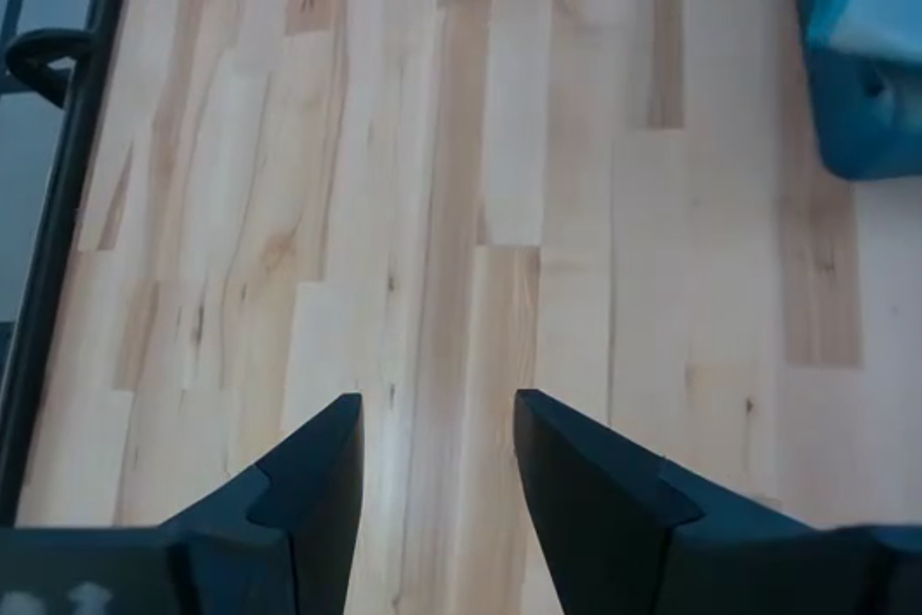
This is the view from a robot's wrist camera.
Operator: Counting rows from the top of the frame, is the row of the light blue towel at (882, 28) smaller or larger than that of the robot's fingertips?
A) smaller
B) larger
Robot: A
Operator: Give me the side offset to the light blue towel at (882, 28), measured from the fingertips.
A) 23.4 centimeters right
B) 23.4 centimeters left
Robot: A
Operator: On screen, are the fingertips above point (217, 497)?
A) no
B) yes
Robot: B
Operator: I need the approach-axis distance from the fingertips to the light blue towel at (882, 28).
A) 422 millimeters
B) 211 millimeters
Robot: B
